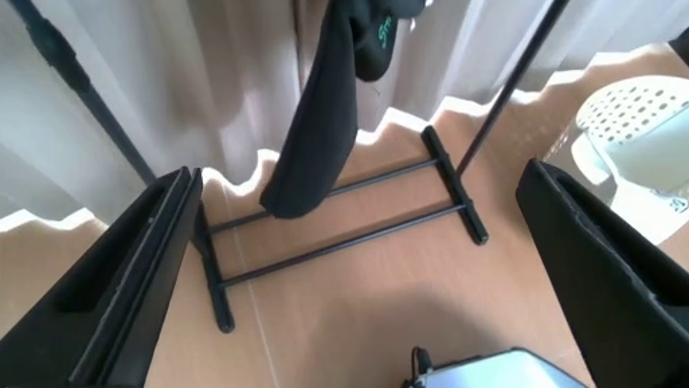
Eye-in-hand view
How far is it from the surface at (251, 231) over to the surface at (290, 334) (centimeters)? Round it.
32 cm.
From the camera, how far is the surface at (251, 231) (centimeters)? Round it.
128 cm.
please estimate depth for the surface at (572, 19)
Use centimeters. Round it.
124 cm.
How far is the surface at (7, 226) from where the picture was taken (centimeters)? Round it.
126 cm.
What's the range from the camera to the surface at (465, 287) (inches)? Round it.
49 in.
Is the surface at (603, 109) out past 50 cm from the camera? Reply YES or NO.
YES.
